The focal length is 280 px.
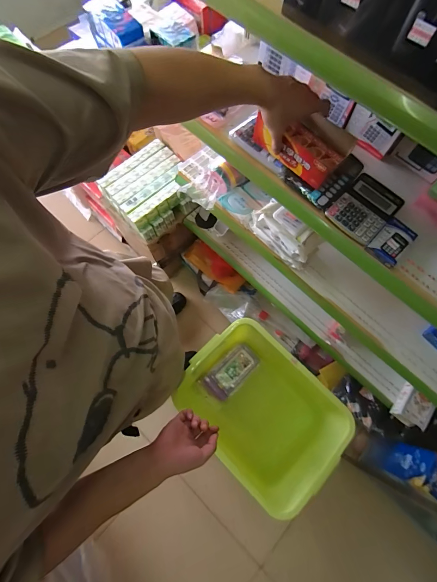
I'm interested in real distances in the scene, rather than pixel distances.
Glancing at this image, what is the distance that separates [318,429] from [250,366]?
332 mm

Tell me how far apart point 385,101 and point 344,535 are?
6.537ft

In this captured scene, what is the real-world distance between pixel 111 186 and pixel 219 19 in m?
1.675

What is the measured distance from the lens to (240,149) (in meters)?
0.641

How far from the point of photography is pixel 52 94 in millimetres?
253

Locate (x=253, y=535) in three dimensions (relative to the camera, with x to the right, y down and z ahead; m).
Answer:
(0.166, 1.119, 1.295)

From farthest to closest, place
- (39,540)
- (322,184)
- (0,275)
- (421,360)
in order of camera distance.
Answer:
(421,360) > (322,184) > (39,540) > (0,275)

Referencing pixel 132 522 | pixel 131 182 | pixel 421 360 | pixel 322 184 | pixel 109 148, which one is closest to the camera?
pixel 109 148

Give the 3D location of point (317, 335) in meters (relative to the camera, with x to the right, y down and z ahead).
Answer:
(0.403, 0.179, 1.114)

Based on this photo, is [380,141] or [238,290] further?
[238,290]

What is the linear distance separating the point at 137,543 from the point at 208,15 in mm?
3070

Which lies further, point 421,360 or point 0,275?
point 421,360

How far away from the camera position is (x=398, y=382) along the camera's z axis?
102.2 centimetres

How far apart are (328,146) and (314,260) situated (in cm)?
36.6

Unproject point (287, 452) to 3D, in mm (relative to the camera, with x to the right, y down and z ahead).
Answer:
(279, 650, 1125)

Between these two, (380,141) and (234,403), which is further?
(234,403)

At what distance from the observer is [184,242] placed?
144.9cm

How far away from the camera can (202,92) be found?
38.4 centimetres

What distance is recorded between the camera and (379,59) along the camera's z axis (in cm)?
32.6

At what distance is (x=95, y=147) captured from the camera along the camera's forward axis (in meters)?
0.311

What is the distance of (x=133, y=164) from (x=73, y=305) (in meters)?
1.047

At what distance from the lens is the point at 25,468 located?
24.2 centimetres

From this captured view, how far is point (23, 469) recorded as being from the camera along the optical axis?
240 millimetres
